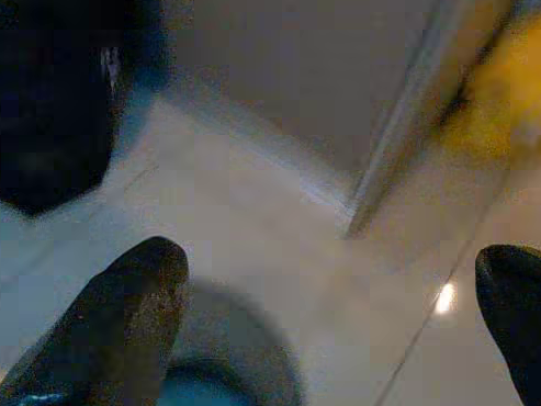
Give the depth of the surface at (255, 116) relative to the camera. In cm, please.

85.2

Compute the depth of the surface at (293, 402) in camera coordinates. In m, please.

0.425

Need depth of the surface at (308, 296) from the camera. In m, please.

0.714

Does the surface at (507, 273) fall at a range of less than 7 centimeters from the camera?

no

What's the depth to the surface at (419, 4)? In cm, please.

49.4

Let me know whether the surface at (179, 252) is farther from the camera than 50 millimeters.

yes

